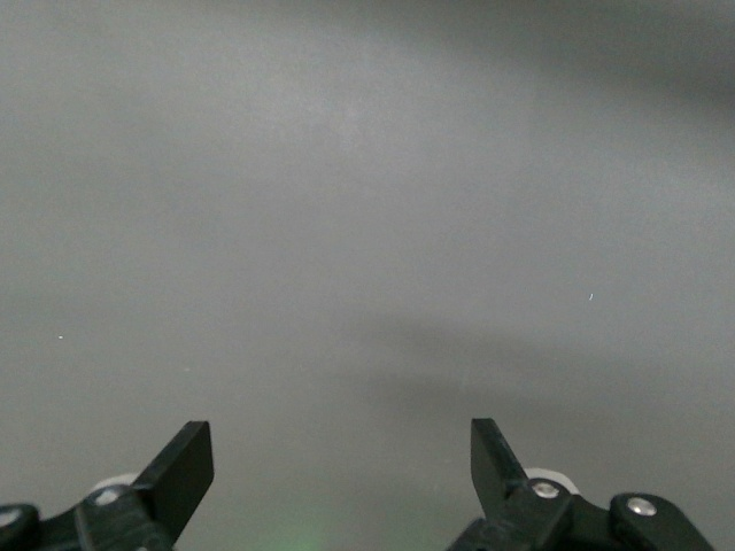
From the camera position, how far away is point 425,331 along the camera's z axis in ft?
1.934

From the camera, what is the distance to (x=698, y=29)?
0.506 metres

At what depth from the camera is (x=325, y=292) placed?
23.18 inches

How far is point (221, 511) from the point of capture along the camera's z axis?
2.159 feet

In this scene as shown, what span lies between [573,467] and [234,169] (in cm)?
60.8

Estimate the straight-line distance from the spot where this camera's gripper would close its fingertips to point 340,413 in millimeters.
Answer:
472

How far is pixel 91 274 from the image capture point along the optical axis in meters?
0.605

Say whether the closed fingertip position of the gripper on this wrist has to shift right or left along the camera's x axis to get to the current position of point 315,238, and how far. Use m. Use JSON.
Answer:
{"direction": "left", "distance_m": 0.062}

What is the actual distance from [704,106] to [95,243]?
30.88 inches

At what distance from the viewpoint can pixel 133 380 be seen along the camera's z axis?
2.065 feet

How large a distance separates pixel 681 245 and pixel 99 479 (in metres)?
0.872

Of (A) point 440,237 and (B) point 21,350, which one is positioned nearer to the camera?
(A) point 440,237

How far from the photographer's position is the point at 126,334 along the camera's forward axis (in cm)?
61.8

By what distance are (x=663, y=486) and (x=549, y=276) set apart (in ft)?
1.115

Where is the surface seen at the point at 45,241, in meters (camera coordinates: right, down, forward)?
(-0.444, -0.053, 0.601)

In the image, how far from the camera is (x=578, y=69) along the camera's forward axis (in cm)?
52.1

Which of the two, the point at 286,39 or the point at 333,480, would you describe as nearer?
the point at 286,39

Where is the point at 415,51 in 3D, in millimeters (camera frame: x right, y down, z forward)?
(53, -275, 530)

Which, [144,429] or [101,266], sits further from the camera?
[144,429]

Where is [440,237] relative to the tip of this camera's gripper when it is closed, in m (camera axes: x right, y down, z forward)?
(0.098, -0.117, 0.402)

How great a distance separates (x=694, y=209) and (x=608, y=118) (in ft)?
0.510

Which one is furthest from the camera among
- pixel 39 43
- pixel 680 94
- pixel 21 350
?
pixel 21 350

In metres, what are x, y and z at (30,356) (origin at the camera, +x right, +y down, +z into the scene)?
(-0.489, 0.109, 0.632)

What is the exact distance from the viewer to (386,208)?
0.565 metres

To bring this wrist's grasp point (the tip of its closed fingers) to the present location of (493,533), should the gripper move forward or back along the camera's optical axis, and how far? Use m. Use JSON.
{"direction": "back", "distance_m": 0.079}

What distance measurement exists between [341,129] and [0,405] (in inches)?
25.07

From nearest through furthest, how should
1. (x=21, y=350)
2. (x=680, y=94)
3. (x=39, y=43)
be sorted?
(x=680, y=94) < (x=39, y=43) < (x=21, y=350)
